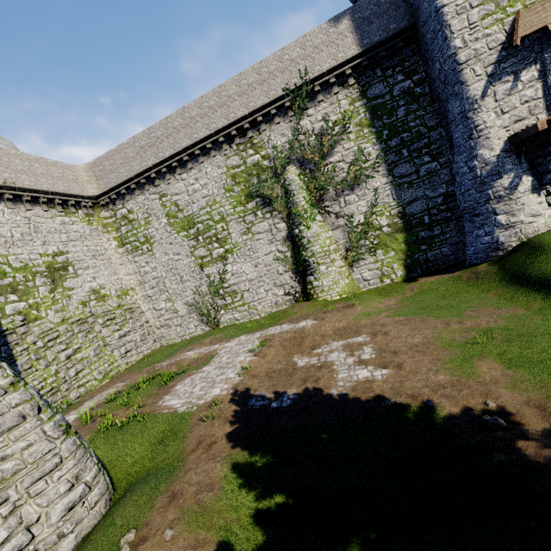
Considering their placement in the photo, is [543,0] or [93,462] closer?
[93,462]

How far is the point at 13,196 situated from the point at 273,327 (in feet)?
58.3

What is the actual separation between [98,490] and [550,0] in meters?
24.4

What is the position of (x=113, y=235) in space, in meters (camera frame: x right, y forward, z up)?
(-13.32, 22.61, 3.29)

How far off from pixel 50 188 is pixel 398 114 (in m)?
23.2

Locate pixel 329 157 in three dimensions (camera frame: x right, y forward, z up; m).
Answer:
(3.50, 17.94, 7.65)

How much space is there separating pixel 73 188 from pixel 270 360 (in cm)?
1971

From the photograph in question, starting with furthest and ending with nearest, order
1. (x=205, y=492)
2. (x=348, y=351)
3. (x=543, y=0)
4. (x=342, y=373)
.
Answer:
(x=543, y=0) > (x=348, y=351) > (x=342, y=373) > (x=205, y=492)

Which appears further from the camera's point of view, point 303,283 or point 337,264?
point 303,283

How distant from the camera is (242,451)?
283 inches

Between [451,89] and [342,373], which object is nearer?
[342,373]

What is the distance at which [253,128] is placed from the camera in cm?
1877

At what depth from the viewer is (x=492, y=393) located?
661 centimetres

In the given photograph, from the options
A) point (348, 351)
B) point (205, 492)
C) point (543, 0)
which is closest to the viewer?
point (205, 492)

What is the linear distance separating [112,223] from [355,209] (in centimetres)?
1913

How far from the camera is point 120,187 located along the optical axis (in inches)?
846

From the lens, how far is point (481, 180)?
13547mm

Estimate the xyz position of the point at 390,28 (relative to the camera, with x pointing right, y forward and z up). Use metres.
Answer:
(6.52, 15.62, 13.99)

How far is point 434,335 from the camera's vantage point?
410 inches

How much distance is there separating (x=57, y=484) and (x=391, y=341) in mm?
10755

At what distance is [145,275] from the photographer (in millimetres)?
22688

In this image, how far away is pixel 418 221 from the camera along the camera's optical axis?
56.8 feet

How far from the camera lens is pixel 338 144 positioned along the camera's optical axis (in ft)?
58.0
